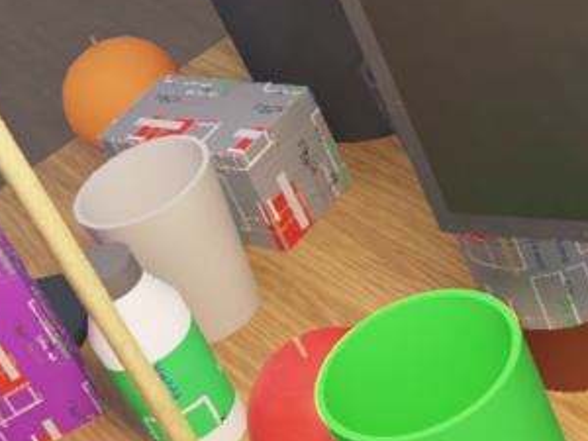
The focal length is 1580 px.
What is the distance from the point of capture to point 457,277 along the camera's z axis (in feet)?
2.68

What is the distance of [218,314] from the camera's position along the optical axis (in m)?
0.85

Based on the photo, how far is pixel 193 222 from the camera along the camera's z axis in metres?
0.81

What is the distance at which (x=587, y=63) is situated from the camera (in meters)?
0.53

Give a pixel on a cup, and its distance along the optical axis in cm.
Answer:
(177,232), 81.0 cm

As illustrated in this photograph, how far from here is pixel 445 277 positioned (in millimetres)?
822

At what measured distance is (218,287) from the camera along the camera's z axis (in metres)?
0.84

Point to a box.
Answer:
[247, 147]
